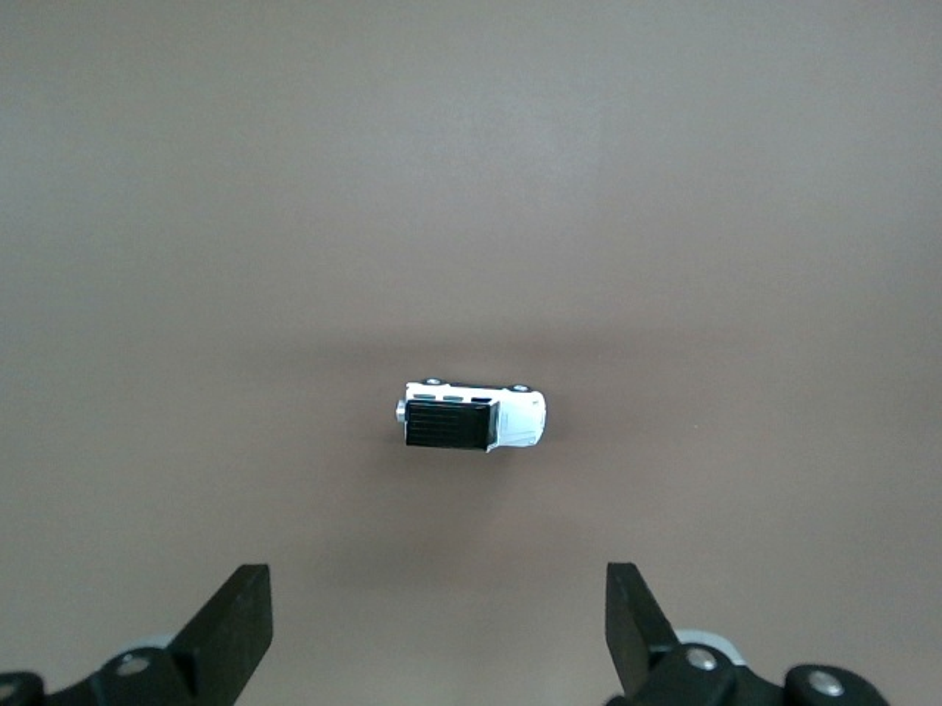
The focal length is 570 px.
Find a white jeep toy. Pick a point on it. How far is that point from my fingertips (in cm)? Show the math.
Where the fingertips would meet: at (439, 574), depth ≈ 16.4 cm
White jeep toy: at (446, 415), depth ≈ 48.4 cm
Forward = object depth - fingertip depth = 48.4 - 16.4 = 32.0 cm
Right of the fingertips ≈ -1.4 cm
Down from the fingertips ≈ -1.5 cm
Straight-line distance = sqrt(forward^2 + right^2 + down^2) = sqrt(32.0^2 + (-1.4)^2 + (-1.5)^2) = 32.1 cm
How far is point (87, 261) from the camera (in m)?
0.510
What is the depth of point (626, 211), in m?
0.494
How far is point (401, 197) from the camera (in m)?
0.494
